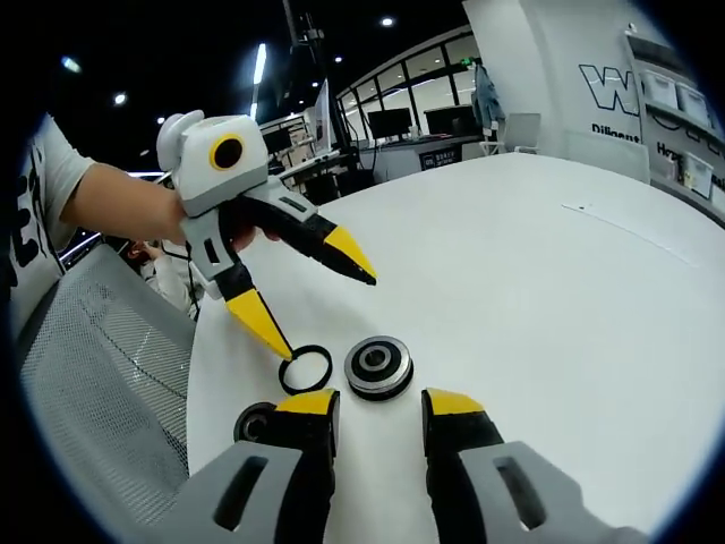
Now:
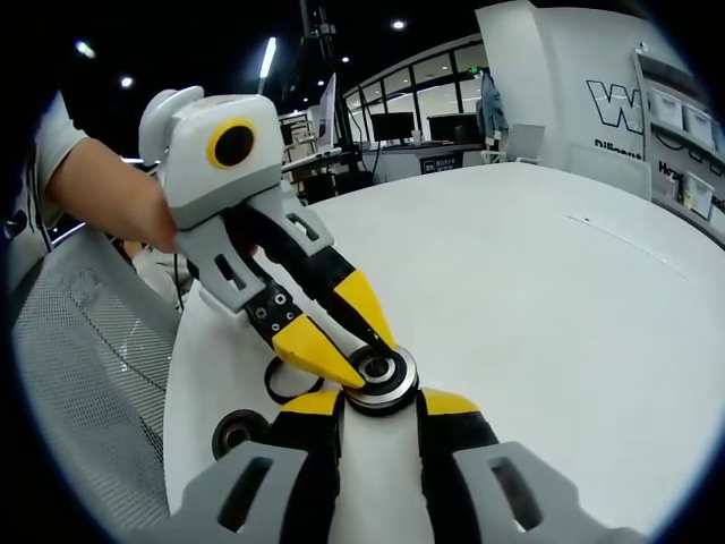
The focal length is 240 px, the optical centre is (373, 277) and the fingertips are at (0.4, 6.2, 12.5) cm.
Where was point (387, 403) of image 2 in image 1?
[384, 388]
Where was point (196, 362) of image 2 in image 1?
[215, 362]
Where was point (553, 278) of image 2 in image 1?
[547, 268]
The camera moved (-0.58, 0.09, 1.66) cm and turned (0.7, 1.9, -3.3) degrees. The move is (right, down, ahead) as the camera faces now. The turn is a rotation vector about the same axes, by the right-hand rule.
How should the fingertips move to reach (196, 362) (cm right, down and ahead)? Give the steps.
Same point in image 1: (215, 362)
Lens distortion: too large to triangulate
Depth by eye: about 16.6 cm
Right of the camera: about -16.3 cm
Down from the camera: about 7.7 cm
From the fingertips = (right, down, depth) - fingertips = (-16.3, 7.7, 16.6) - (0.4, 6.2, 12.5) = (-16.7, 1.5, 4.1) cm
Between the fingers? no
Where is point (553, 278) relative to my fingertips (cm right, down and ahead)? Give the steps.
Same point in image 1: (547, 268)
Lens distortion: too large to triangulate
Depth by eye: about 18.3 cm
Right of the camera: about 17.2 cm
Down from the camera: about 0.0 cm
From the fingertips = (right, down, depth) - fingertips = (17.2, 0.0, 18.3) - (0.4, 6.2, 12.5) = (16.8, -6.2, 5.8) cm
Between the fingers? no
